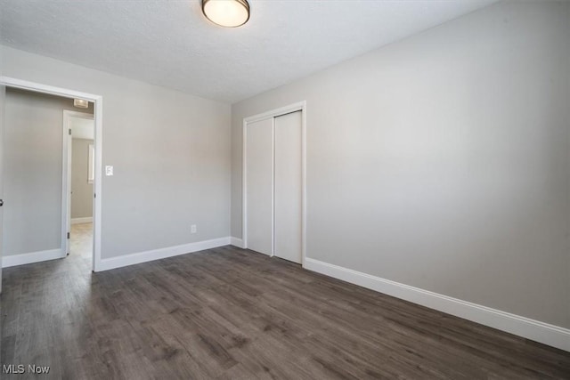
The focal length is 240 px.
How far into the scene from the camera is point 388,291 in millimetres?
2516

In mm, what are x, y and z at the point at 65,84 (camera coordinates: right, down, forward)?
(-2649, -1268, 2932)

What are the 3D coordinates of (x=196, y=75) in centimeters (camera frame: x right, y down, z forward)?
(-119, -155, 327)

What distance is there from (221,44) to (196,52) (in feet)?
1.22

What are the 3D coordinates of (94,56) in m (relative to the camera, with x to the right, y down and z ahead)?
(-2.17, -1.53, 2.77)

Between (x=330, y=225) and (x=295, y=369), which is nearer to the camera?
(x=295, y=369)

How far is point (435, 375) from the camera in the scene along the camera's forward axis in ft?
4.78

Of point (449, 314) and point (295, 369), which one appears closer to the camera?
point (295, 369)

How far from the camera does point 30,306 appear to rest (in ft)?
7.29

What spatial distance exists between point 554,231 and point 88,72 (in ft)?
16.2

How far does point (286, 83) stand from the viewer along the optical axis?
352 cm

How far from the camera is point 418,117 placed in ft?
7.62

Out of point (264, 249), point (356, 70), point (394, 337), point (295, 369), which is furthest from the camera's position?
point (264, 249)

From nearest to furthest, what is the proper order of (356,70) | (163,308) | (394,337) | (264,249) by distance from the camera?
(394,337) < (163,308) < (356,70) < (264,249)

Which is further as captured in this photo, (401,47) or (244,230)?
(244,230)

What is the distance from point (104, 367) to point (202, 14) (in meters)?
2.69

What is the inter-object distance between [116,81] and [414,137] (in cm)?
378

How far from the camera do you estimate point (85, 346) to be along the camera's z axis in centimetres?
170

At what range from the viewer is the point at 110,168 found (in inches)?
128

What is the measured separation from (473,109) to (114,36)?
11.0ft

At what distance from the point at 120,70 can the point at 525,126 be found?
4.28m

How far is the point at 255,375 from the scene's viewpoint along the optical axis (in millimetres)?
1448

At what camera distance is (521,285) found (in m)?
1.84
